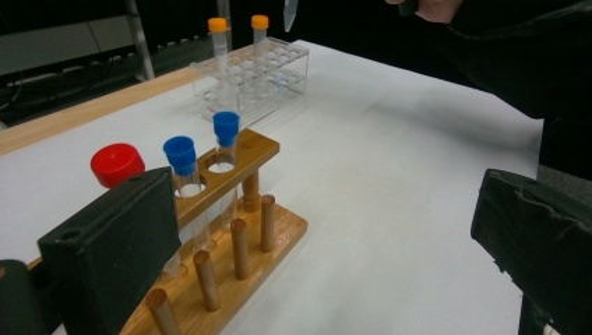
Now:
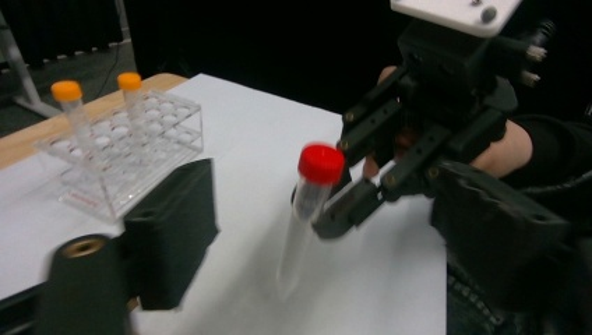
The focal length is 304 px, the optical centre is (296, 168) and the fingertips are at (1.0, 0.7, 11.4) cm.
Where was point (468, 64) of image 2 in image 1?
out of view
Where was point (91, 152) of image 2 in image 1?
[230, 73]
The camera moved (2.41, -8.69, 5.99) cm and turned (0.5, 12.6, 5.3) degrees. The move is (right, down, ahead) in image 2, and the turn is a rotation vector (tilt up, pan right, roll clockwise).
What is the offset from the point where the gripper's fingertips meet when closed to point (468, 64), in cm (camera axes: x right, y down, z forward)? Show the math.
Match in image 1: out of view, so can't triangulate
Depth by eye ≈ 15.5 cm
Right of the camera = (x - centre x) · depth / focal length = (468 - 296) · 15.5 / 304 = 8.8 cm
Down from the camera = (y - centre y) · depth / focal length = (64 - 168) · 15.5 / 304 = -5.3 cm
From the fingertips = (right, down, depth) - fingertips = (8.8, -5.3, 15.5) - (1.0, 0.7, 11.4) = (7.8, -6.0, 4.1) cm
Between the fingers? no
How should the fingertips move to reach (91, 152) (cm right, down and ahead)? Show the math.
Match in image 1: (230, 73)
Lens distortion: small
With the camera's turn undone = (230, 73) rotated by (-0.5, -12.6, -5.3) degrees = (146, 79)
Parallax in y = 79 - 152 = -73 px
Pixels from centre = 79 - 168 = -89 px
Depth = (focal length · move down - pixels from centre · move ahead) / parallax = (304 · (-8.69) - (-89) · 5.99) / (-73) = (-2641.76 - (-533.11)) / (-73) = -2108.65 / (-73) = 28.9 cm
Right of the camera = (x - centre x) · depth / focal length = (91 - 296) · 28.9 / 304 = -19.5 cm
Down from the camera = (y - centre y) · depth / focal length = (152 - 168) · 28.9 / 304 = -1.5 cm
From the fingertips = (right, down, depth) - fingertips = (-19.5, -1.5, 28.9) - (1.0, 0.7, 11.4) = (-20.5, -2.2, 17.5) cm
Between the fingers? no
